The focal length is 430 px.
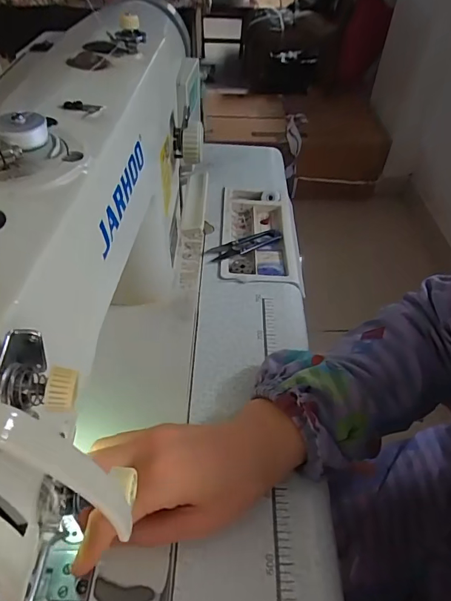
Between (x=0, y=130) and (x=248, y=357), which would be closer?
(x=0, y=130)

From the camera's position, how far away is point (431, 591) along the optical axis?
1.421 feet

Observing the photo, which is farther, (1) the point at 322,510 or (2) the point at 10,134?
(1) the point at 322,510

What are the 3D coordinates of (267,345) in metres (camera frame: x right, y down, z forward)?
(0.042, 0.044, 0.427)

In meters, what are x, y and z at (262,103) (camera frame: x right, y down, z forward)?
(0.165, -0.873, 1.907)

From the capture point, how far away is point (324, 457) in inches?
12.09

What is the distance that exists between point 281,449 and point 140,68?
12.44 inches

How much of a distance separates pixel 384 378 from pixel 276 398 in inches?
3.74

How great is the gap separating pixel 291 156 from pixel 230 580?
1.67m

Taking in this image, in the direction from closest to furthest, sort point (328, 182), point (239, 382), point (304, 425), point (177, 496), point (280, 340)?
point (177, 496), point (304, 425), point (239, 382), point (280, 340), point (328, 182)

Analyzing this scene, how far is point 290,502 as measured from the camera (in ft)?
1.06

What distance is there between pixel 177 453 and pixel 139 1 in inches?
17.90

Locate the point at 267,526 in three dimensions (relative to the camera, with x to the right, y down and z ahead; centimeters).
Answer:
(3.0, 16.4, 31.1)

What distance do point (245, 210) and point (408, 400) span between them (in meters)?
0.34

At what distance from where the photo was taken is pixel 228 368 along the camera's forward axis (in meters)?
0.40

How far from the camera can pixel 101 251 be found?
232 millimetres

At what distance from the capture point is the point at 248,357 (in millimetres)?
413

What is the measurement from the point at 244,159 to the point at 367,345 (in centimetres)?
41.7

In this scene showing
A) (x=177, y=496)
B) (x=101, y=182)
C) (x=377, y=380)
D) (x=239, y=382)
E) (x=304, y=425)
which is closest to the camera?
(x=101, y=182)

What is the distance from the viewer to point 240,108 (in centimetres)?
189.6

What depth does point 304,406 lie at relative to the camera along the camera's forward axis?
0.32 m

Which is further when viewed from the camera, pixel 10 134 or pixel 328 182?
pixel 328 182

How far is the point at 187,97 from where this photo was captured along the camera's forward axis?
0.45m
